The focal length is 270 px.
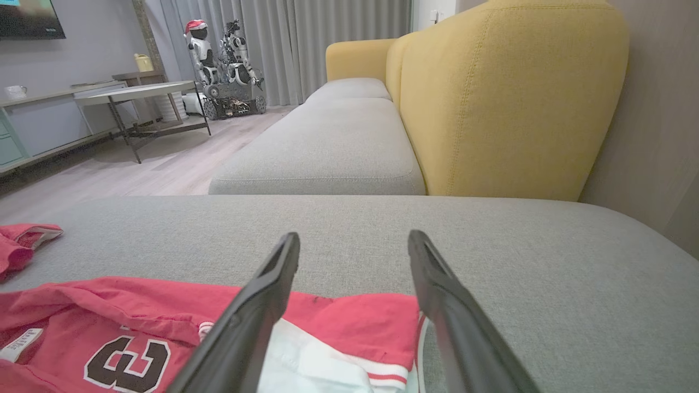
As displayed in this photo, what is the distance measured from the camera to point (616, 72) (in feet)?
1.426

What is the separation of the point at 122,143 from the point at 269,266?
3161 millimetres

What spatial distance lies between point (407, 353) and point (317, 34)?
384.8 cm

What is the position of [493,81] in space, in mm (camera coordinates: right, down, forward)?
(251, -240, 463)

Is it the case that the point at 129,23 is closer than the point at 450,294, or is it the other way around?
the point at 450,294

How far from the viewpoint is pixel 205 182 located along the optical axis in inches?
59.52

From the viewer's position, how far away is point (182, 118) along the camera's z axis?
9.932 feet

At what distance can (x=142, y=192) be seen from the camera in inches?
56.56

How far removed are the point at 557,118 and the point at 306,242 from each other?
0.498m

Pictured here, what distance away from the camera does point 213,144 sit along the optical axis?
2.154m

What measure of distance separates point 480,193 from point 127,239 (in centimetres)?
63.2

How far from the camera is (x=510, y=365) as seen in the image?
57 mm

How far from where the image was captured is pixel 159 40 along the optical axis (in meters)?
3.032

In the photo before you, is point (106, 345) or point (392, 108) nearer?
point (106, 345)

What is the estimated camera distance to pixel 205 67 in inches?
123.62

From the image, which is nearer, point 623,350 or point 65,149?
point 623,350

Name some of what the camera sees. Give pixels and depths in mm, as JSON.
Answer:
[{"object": "garment", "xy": [136, 322], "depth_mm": 227}, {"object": "low table", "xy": [136, 93], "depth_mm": 1754}]

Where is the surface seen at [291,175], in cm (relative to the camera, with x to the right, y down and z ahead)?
(-14.4, -10.5, 65.6)
